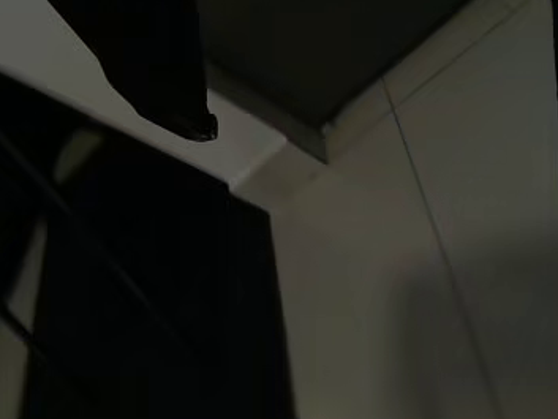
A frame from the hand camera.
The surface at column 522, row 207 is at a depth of 749 millimetres.
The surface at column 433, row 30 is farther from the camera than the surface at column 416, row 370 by 200 millimetres.
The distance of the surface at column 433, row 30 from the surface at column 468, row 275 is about 428 millimetres.
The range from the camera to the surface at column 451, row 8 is 945 millimetres.
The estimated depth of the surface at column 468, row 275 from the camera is 777 millimetres.
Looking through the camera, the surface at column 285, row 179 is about 1108 millimetres away.
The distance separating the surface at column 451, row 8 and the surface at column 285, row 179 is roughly 400 millimetres.
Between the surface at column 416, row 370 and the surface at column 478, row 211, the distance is 221 millimetres.
